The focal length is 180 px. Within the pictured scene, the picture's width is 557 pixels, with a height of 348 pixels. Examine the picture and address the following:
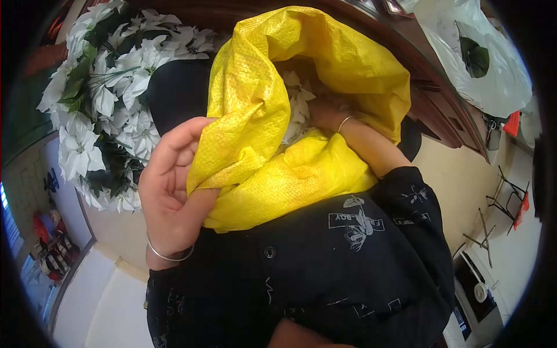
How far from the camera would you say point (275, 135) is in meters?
0.16

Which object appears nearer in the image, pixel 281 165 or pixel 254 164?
pixel 254 164

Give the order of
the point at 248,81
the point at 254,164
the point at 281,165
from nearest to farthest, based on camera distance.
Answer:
1. the point at 248,81
2. the point at 254,164
3. the point at 281,165

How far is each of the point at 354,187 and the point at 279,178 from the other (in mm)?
190

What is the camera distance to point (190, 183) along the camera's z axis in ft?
0.43

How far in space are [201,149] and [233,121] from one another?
31mm

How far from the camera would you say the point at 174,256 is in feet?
0.59

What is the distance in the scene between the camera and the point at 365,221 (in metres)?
0.17

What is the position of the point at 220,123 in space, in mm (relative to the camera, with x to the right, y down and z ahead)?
(-40, -38, 119)

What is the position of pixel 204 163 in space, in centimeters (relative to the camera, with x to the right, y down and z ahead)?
(-5.4, -1.0, 12.7)

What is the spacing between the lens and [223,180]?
0.487 feet

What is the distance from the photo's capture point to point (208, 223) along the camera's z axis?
0.16 meters

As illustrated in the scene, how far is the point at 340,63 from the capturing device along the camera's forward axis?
0.614ft

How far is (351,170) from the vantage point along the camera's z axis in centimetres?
27.1

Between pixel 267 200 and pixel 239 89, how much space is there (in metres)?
0.11

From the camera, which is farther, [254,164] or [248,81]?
[254,164]

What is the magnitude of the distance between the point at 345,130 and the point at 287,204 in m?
0.27

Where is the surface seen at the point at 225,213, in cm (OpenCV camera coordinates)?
(-4.6, 3.4, 15.9)

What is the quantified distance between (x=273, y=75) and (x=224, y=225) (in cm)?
14.0

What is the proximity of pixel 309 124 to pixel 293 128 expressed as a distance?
51mm

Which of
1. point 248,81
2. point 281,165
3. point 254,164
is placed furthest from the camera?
point 281,165

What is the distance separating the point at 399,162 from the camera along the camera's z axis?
0.27m
